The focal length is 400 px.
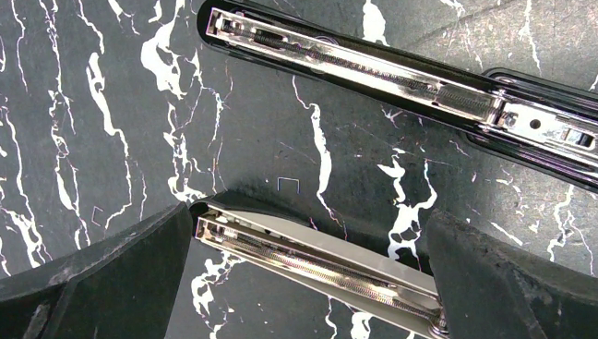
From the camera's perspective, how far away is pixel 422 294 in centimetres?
18.6

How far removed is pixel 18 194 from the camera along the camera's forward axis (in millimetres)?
308

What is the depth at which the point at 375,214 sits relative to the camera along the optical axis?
0.211 metres

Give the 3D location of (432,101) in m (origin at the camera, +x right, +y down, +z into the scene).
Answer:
(0.057, -0.029, 0.168)

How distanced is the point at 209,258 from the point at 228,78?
114mm

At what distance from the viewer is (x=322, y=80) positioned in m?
0.203

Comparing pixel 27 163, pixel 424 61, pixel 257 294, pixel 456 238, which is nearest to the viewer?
pixel 456 238

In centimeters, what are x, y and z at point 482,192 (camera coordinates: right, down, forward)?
(8.8, 1.1, 18.9)

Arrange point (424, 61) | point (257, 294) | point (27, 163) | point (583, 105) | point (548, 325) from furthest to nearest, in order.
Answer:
point (27, 163)
point (257, 294)
point (424, 61)
point (583, 105)
point (548, 325)

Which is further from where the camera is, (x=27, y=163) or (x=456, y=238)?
(x=27, y=163)

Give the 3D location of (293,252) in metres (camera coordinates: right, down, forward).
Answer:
(-0.002, 0.043, 0.208)

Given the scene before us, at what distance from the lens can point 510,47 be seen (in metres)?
0.172

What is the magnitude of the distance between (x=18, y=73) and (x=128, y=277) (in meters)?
0.251

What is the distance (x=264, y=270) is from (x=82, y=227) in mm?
144

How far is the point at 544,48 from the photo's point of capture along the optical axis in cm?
16.7

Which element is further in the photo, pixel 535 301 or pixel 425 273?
pixel 425 273

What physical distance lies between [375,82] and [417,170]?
5.0 centimetres

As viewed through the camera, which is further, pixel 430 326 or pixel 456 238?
pixel 430 326

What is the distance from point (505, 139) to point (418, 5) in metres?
0.074

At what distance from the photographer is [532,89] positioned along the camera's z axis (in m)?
0.164

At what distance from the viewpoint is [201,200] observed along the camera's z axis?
0.742 feet

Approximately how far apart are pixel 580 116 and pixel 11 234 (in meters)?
0.385

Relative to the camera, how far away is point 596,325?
5.8 cm
